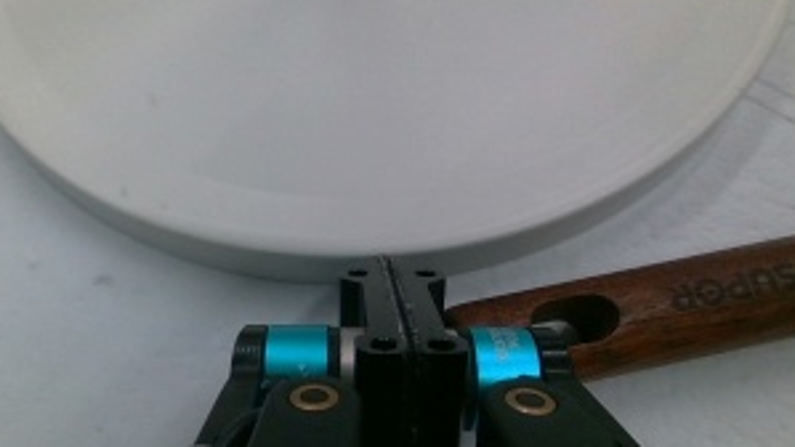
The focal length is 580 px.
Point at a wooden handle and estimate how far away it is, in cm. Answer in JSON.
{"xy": [713, 301], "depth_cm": 8.9}
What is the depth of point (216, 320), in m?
0.12
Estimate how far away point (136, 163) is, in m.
0.12
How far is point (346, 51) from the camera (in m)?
0.13
